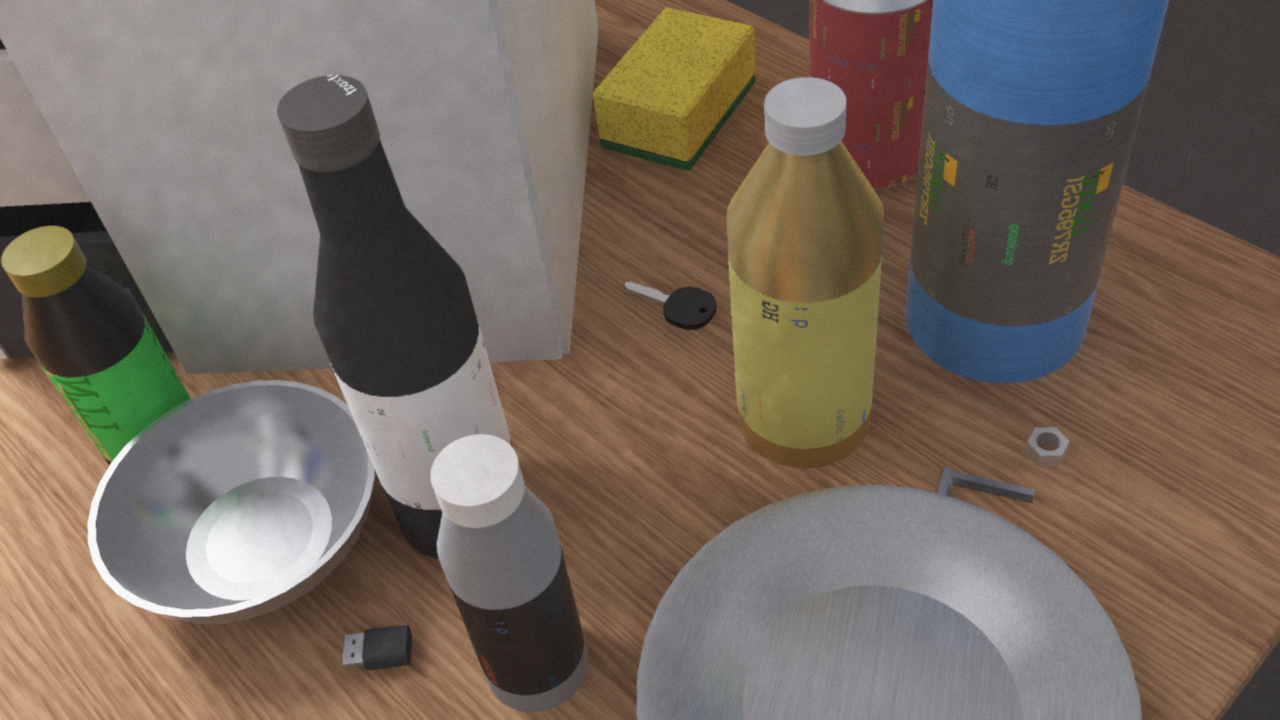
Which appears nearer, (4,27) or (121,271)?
(4,27)

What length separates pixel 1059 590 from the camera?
510mm

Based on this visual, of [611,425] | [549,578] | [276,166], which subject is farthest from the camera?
[611,425]

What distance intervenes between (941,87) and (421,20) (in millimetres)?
210

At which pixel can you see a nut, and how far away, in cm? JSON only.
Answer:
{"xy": [1049, 439], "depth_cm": 57.6}

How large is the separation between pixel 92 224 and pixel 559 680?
1.388 feet

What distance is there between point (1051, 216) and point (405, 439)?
0.281 metres

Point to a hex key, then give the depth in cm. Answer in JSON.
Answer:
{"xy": [980, 485], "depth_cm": 56.2}

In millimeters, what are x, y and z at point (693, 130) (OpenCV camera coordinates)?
(30, -130, 716)

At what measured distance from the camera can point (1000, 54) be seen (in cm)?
47.5

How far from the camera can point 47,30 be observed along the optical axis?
50.3cm

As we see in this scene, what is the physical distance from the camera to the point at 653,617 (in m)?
0.517

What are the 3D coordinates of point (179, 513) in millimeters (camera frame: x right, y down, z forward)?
(-215, 72, 588)

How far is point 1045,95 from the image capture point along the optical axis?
18.90 inches

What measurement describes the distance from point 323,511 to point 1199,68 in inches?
74.17

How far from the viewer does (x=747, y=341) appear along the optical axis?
537mm

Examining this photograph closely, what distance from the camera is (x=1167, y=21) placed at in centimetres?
214.0

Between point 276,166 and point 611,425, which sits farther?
point 611,425

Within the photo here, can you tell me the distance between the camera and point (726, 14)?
0.832 meters
